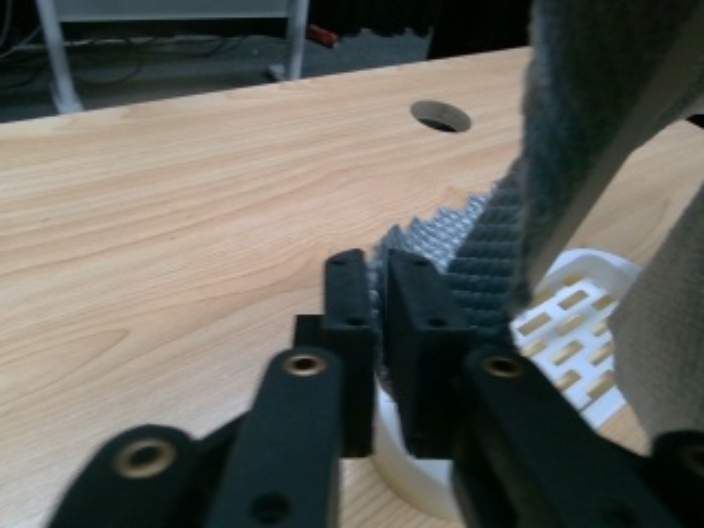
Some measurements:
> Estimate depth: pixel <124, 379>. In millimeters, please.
Somewhere near 176 millimeters.
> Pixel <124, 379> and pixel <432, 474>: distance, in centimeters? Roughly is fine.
Roughly 12 centimeters.
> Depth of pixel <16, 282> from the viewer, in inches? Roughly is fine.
It's roughly 8 inches from the lens.
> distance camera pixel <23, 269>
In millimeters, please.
201 millimeters from the camera.
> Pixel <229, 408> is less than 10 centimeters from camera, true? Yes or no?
no
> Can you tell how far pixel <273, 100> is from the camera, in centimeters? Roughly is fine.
Roughly 35 centimeters.
